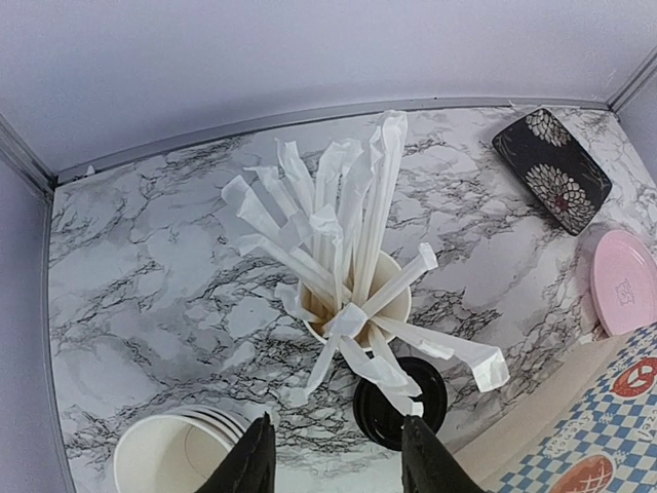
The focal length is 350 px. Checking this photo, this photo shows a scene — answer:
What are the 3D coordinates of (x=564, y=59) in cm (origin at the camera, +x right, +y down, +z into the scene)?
(41.9, -35.5, 46.9)

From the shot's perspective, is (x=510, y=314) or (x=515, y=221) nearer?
(x=510, y=314)

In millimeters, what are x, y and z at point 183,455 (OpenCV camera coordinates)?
(-131, 175, 246)

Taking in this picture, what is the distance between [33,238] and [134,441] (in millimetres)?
386

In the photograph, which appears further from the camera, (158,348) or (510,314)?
(510,314)

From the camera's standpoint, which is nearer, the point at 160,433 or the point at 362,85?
the point at 160,433

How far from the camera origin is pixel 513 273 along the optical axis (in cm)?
40.6

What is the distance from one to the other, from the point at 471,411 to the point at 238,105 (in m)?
0.488

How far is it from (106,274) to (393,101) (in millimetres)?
470

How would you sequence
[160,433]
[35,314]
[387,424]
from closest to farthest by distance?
[160,433] → [387,424] → [35,314]

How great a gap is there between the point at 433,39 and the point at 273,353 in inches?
17.84

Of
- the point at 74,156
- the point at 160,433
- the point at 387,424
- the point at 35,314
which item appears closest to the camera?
the point at 160,433

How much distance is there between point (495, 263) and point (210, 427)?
0.371m

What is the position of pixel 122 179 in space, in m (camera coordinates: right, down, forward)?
(-0.289, -0.101, 0.404)

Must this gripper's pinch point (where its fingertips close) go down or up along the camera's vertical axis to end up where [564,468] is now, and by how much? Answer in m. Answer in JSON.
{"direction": "down", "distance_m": 0.104}

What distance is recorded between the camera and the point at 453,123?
49.0cm

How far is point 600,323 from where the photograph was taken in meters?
0.392

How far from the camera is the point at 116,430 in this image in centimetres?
29.5

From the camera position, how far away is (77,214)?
38.0 cm

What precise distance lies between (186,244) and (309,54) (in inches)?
11.07

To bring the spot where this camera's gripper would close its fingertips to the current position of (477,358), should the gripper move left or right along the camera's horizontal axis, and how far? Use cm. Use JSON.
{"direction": "right", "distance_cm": 5.6}

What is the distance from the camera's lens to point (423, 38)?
40.2cm

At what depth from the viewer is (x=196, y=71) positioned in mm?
364

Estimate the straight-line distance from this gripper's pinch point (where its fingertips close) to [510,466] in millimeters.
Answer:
241

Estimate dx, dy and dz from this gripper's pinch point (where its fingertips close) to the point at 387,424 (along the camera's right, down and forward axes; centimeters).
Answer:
(4.6, 10.0, 19.0)

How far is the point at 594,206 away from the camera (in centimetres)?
44.2

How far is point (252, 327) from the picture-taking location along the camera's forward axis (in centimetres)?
35.4
